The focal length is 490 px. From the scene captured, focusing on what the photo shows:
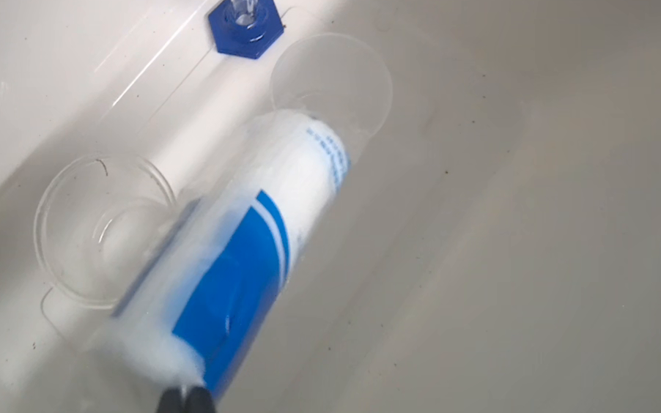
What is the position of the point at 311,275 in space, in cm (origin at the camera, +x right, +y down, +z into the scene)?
(-1.2, 3.1, 25.8)

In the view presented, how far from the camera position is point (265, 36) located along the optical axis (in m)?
0.273

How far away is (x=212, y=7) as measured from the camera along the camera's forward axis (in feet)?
0.899

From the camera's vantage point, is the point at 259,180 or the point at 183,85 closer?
the point at 259,180

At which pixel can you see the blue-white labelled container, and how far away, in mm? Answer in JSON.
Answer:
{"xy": [247, 258], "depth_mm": 111}

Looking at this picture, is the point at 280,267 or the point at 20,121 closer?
the point at 280,267

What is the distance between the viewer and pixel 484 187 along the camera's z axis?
28.1cm

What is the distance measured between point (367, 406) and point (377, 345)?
0.025 m

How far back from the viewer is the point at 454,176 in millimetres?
279

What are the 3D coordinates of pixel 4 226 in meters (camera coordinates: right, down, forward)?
(-0.173, 0.013, 0.233)

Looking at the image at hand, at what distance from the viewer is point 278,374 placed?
0.809 ft

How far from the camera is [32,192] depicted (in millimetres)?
237

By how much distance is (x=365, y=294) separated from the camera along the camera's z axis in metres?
0.261

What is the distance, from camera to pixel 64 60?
0.687 feet

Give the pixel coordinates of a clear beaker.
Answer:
(88, 229)

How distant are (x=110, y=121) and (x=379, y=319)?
168mm

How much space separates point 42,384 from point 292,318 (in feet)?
0.415

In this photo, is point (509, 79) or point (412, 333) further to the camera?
point (509, 79)

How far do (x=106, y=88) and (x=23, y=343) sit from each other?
13.4 centimetres
